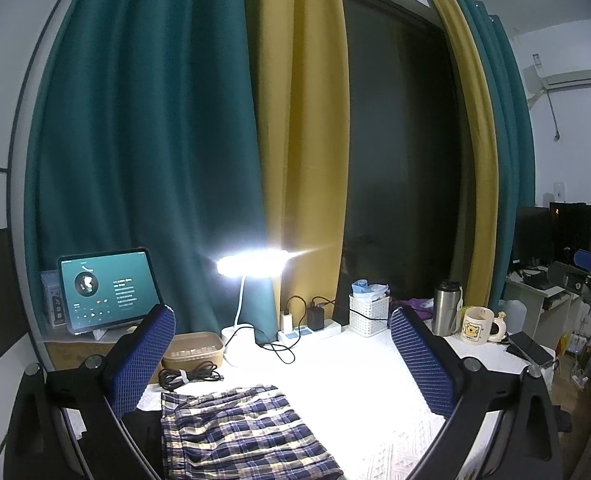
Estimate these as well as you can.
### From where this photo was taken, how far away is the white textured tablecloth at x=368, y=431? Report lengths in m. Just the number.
0.360

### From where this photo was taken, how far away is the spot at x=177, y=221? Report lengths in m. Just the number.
0.548

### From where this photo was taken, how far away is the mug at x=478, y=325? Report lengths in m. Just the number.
0.545

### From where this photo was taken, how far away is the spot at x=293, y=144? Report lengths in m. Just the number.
0.648

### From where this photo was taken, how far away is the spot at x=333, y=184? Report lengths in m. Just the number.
0.673

